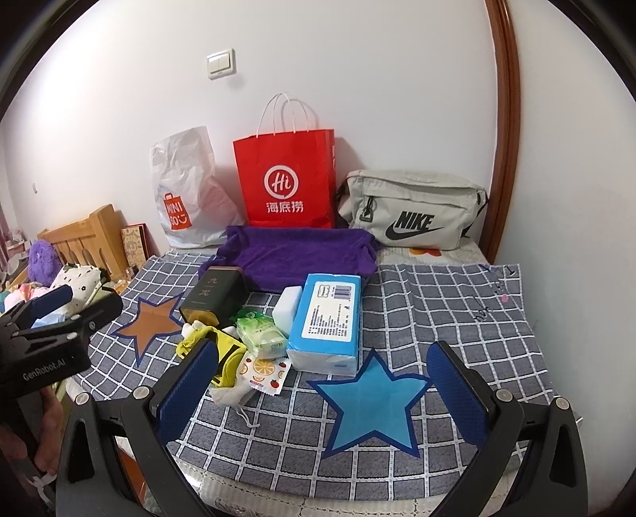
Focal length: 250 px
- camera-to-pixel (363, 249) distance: 20.4 inches
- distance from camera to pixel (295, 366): 12.4 inches
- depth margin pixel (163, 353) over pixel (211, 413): 2.9 inches
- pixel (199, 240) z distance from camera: 23.4 inches
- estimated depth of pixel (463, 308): 15.6 inches
